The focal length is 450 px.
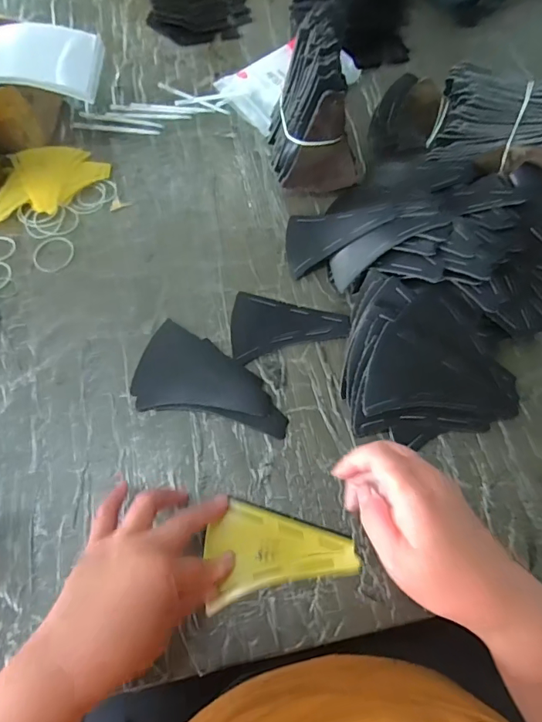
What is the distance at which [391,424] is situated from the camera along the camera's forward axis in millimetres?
416

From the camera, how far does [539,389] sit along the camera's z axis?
44.1cm

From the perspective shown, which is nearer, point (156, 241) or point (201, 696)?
point (201, 696)

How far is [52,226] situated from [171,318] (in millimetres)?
189

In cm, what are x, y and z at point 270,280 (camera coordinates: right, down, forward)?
(-0.1, -8.9, 49.2)

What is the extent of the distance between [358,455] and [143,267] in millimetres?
318

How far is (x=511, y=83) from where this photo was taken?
0.503 metres

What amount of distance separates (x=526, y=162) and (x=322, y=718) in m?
0.547

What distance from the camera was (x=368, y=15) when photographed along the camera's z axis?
0.652 metres

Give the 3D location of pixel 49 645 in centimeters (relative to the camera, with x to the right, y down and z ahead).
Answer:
(-13.6, 17.5, 27.8)

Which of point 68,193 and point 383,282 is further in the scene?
point 68,193

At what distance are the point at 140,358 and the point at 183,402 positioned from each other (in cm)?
6.5

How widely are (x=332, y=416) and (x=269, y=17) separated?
24.29 inches

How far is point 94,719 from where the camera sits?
0.405 meters

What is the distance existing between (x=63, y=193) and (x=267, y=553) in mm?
451

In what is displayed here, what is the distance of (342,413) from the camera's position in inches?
16.97

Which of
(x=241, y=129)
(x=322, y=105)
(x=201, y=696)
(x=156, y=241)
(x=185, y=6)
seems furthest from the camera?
(x=185, y=6)

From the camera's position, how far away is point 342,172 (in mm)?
515

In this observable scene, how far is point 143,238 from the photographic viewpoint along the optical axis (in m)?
0.507

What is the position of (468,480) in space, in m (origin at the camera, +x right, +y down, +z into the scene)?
(0.176, 0.107, 0.406)

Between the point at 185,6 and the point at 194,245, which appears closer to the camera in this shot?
the point at 194,245

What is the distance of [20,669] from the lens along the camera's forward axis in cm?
27.2

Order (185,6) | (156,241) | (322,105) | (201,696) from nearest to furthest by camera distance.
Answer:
1. (201,696)
2. (322,105)
3. (156,241)
4. (185,6)
